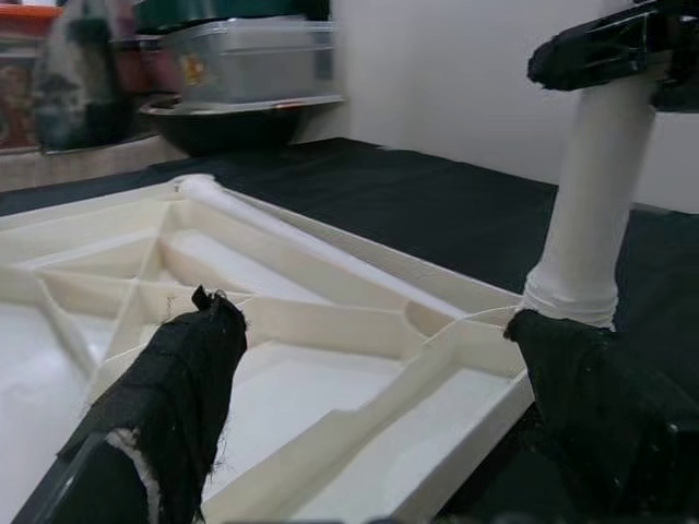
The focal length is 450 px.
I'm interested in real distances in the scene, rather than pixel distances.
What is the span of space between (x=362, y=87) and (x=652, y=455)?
0.951 meters

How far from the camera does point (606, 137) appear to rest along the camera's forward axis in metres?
0.224

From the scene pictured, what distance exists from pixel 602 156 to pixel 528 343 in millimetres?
175

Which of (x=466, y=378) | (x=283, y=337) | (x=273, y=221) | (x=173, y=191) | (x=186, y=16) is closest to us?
(x=466, y=378)

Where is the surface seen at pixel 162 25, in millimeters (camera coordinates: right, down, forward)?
(-357, -439, 826)

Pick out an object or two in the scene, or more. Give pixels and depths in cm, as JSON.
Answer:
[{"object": "background containers", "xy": [247, 60], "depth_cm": 81.4}]

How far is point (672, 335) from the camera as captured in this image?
11.66 inches

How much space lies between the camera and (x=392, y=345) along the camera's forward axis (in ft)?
0.894

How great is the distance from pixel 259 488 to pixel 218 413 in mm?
107

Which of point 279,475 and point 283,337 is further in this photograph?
point 283,337

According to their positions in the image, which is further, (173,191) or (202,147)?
(202,147)

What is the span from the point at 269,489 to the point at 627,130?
0.764 ft

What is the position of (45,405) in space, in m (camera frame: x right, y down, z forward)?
(-0.167, 0.078, 0.240)

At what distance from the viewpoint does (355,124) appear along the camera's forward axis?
38.28 inches

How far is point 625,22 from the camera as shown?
0.196m

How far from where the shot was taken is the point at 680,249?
0.431 m

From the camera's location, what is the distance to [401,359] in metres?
0.268

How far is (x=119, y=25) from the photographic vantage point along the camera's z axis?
1.030 meters
